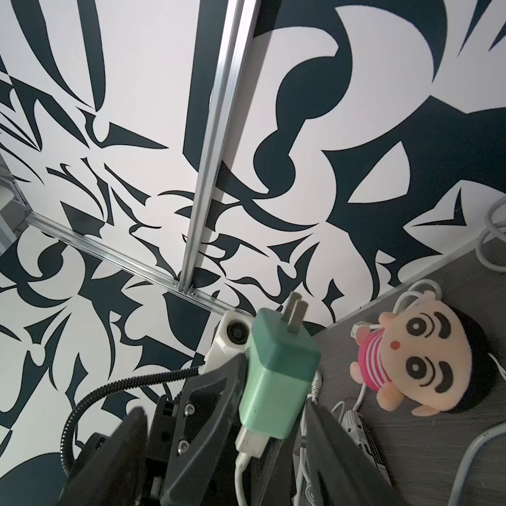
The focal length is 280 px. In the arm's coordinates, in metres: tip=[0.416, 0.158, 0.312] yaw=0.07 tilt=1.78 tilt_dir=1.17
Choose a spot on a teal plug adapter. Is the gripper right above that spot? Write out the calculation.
Teal plug adapter: at (275, 377)
Where the gripper would land: right of the picture
Offset right in the picture ≈ 0.010 m (measured parallel to the ground, though from here the point appears left of the landing spot)
Offset up in the picture ≈ 0.028 m
Picture right, in the arm's axes = (cos(yaw), sin(yaw)) = (cos(0.07), sin(0.07)) = (0.998, 0.070)
Picture up, in the arm's axes = (-sin(yaw), cos(yaw)) = (-0.070, 0.998)
Move = offset right * picture right + offset up * picture up = 0.010 * (0.998, 0.070) + 0.028 * (-0.070, 0.998) = (0.008, 0.029) m
Goal = tip + move = (0.416, 0.158) + (0.008, 0.029) = (0.424, 0.187) m
Length of the move = sqrt(0.008^2 + 0.029^2) = 0.030 m
Lined up (within 0.02 m)? 0.030 >= 0.02, so no
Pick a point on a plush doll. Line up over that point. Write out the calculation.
Plush doll: at (424, 363)
Where the gripper would land: right of the picture
Offset right in the picture ≈ 0.045 m (measured parallel to the ground, though from here the point appears left of the landing spot)
Offset up in the picture ≈ 0.210 m
Picture right, in the arm's axes = (cos(yaw), sin(yaw)) = (cos(0.07), sin(0.07)) = (0.998, 0.070)
Picture up, in the arm's axes = (-sin(yaw), cos(yaw)) = (-0.070, 0.998)
Move = offset right * picture right + offset up * picture up = 0.045 * (0.998, 0.070) + 0.210 * (-0.070, 0.998) = (0.030, 0.213) m
Goal = tip + move = (0.416, 0.158) + (0.030, 0.213) = (0.446, 0.371) m
Length of the move = sqrt(0.030^2 + 0.213^2) = 0.215 m
Lined up before moving (within 0.02 m)? 0.215 >= 0.02, so no
